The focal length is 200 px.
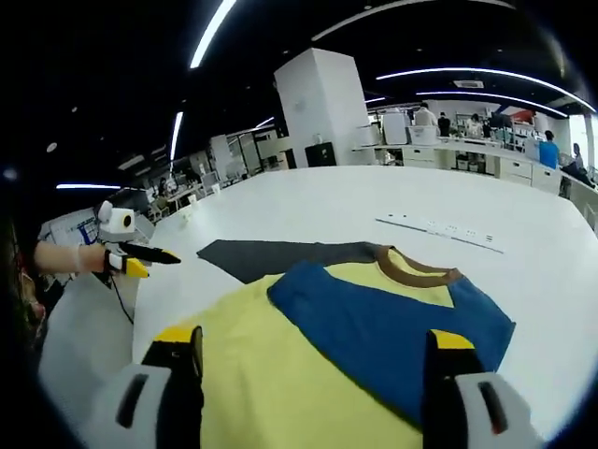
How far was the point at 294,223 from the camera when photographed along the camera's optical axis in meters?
0.509

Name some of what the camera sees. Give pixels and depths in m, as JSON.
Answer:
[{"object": "white pillar", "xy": [322, 108], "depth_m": 2.326}, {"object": "thin white strip", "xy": [439, 227], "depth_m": 0.333}, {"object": "brown collar", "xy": [416, 267], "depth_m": 0.249}]

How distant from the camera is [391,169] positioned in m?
0.865

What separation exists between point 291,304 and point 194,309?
7.19 inches

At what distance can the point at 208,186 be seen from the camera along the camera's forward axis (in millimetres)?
4286

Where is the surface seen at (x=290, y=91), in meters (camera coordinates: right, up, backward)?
(-0.332, 2.399, -2.518)

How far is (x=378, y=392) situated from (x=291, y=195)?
0.734 m

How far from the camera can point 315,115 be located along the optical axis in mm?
2476

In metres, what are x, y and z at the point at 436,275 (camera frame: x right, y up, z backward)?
(0.167, -0.048, -0.220)

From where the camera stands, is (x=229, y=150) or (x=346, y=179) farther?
(x=229, y=150)

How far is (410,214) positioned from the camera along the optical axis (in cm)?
40.9

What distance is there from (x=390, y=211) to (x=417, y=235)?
12.4cm

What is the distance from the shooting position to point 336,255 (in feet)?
1.079

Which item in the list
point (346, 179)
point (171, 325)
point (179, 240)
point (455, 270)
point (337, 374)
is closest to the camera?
point (337, 374)

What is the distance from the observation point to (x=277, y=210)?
2.108 feet

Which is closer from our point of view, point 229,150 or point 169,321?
point 169,321

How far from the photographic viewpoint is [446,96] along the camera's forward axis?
3629 mm

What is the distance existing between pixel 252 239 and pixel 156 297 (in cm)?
28.2
